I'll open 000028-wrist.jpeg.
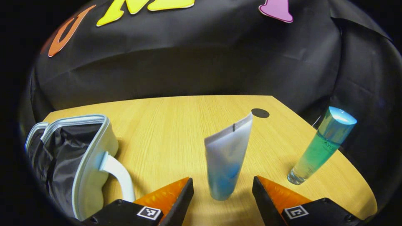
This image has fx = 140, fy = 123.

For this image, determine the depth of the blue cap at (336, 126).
7.9 cm
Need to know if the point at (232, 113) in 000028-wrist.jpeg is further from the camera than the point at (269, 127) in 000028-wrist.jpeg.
yep
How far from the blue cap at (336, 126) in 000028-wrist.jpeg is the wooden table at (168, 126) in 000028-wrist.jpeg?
30.0 cm
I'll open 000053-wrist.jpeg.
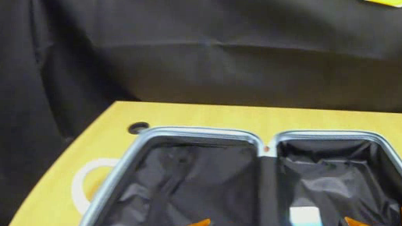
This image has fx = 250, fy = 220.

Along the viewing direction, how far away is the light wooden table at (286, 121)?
58.5 cm
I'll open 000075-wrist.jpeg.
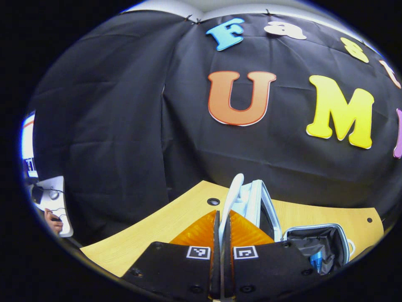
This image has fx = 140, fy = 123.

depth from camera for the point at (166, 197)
83.3 cm
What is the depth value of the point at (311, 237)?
22.7 cm
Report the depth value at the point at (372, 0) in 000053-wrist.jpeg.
44.1 cm
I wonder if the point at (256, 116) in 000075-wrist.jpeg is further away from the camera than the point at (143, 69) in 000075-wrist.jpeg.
nope
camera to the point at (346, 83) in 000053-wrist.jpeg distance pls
56.9 cm
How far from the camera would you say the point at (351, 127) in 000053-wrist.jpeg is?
53.2 cm
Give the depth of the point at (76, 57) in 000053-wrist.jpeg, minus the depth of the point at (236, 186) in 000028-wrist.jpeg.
53.8 cm
